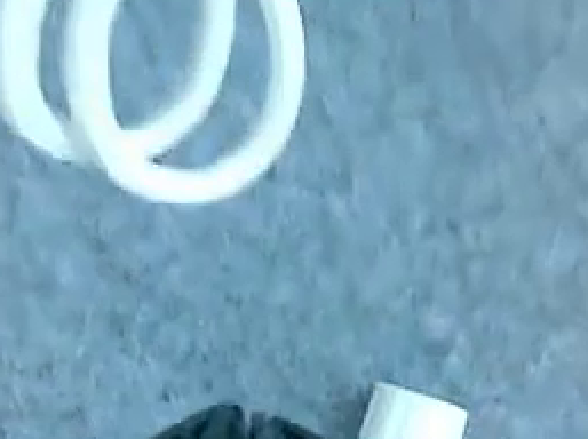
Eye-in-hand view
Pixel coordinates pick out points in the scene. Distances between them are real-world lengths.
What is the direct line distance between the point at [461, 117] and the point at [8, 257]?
4.1 inches
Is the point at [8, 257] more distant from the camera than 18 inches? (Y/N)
N
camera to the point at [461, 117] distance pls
9.2 inches
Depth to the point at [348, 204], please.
9.0 inches
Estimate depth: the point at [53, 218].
8.9 inches
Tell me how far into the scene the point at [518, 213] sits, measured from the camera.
9.1 inches
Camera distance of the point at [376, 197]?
9.0 inches
